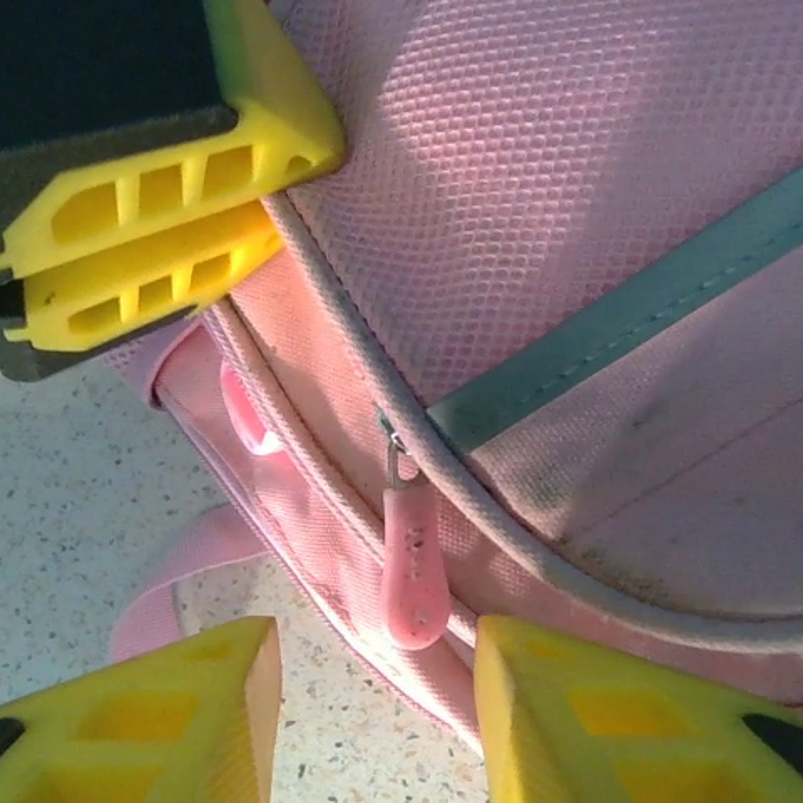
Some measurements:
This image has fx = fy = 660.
Which side of centre, left or right, is the only one the teal strip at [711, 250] is present in? Right
Suppose a check flags an error unless the teal strip sits right of the gripper from the camera's view. Would the check pass? Yes
